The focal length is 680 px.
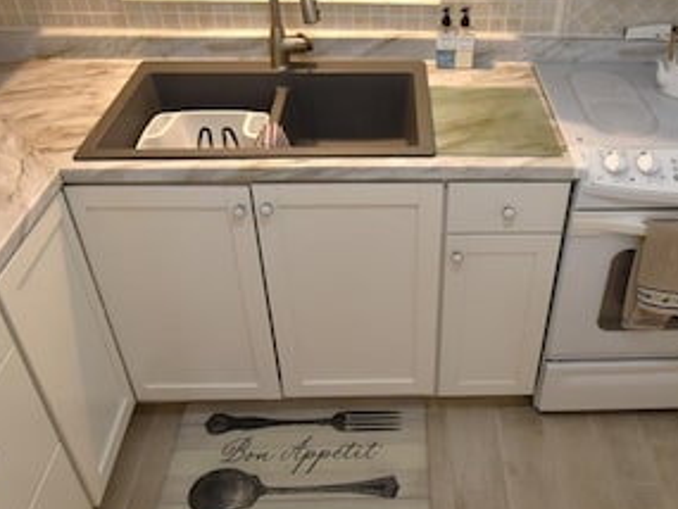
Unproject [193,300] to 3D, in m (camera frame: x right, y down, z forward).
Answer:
(-0.35, 0.12, 1.78)

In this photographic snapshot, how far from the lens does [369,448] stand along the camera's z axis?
198 cm

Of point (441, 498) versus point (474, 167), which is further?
point (441, 498)

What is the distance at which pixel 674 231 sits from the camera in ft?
4.86

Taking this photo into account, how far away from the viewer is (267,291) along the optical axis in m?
1.76

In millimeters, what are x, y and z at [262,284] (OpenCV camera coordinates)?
(-180, 74, 1743)

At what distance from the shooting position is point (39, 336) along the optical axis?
1471 millimetres

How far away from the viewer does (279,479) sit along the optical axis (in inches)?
75.7

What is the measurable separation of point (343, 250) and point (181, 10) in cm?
85

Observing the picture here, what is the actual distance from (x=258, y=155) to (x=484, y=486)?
1091 millimetres

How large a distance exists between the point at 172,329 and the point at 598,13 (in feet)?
4.80

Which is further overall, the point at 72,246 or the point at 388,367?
the point at 388,367

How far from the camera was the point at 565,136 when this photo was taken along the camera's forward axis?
1.56 metres

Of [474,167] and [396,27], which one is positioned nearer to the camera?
[474,167]

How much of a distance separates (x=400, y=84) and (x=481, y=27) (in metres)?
0.29

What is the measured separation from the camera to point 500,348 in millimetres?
1842

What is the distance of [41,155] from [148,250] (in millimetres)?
304

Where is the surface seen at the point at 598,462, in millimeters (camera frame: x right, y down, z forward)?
(755, 602, 1887)

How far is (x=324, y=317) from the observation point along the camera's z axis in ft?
5.95

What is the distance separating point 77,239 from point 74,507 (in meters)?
0.63

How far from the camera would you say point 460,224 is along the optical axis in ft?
5.22
